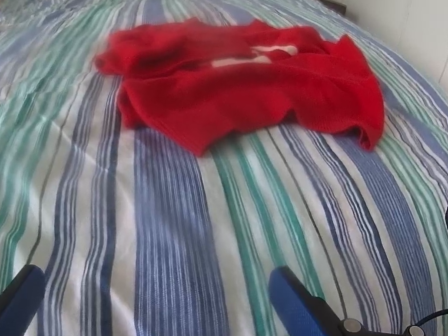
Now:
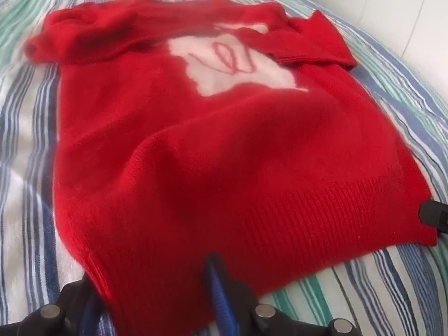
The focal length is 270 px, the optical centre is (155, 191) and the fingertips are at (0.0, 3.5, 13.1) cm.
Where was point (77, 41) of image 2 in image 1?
[139, 60]
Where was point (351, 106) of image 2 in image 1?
[361, 119]
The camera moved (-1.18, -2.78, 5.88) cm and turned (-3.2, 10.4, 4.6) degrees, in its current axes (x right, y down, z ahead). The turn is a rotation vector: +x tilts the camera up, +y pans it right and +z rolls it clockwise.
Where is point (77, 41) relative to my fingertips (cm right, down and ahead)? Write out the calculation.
Match in image 1: (139, 60)
Lens distortion: too large to triangulate
Depth ≈ 22.9 cm
Right of the camera ≈ -7.6 cm
Down from the camera ≈ -14.8 cm
From the fingertips = (right, down, depth) - fingertips = (-7.6, -14.8, 22.9) - (0.0, 3.5, 13.1) = (-7.6, -18.3, 9.8) cm
If I closed now, would that point be between the fingertips? no
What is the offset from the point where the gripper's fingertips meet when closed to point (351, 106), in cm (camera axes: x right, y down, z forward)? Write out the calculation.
Match in image 1: (361, 119)
Lens distortion: too large to triangulate
Depth ≈ 20.4 cm
Right of the camera ≈ 19.4 cm
Down from the camera ≈ -8.4 cm
From the fingertips = (right, down, depth) - fingertips = (19.4, -8.4, 20.4) - (0.0, 3.5, 13.1) = (19.4, -11.9, 7.3) cm
If I closed now, would that point be between the fingertips? no
